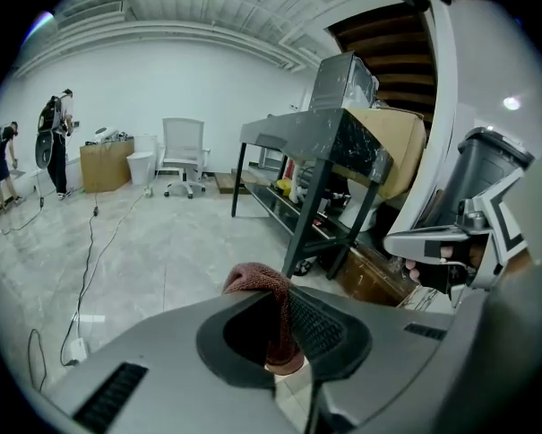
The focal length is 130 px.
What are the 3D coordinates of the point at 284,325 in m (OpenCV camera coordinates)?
(0.010, 0.088, 0.093)

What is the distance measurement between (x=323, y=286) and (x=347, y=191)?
1163 mm

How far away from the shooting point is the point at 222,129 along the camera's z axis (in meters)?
2.27

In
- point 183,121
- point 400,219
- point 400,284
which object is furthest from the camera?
point 183,121

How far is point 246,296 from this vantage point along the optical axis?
86 millimetres

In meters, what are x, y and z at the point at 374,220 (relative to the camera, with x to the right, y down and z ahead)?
(1.000, 0.028, 1.124)

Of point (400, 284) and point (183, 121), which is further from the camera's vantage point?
point (183, 121)

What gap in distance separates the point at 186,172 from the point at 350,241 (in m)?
2.14

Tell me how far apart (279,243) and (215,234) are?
0.53 m

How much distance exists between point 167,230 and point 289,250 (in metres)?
1.02

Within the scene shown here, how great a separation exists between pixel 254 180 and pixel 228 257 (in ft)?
4.86

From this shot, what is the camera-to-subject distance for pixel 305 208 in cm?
44.1

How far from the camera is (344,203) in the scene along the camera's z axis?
4.523 ft

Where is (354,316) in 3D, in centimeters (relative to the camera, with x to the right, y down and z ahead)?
(4.5, 5.4, 5.7)

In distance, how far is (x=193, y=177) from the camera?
6.297 ft

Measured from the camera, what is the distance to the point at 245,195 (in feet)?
6.57

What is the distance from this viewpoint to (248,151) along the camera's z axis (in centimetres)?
266.7

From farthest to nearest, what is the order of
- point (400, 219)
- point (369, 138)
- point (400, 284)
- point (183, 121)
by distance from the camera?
1. point (183, 121)
2. point (400, 219)
3. point (400, 284)
4. point (369, 138)

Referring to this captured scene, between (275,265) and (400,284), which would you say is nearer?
(400,284)

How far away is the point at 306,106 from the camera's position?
2.62 metres

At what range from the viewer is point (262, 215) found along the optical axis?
1.55m

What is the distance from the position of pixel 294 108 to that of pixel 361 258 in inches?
129.43

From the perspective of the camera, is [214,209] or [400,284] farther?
[214,209]
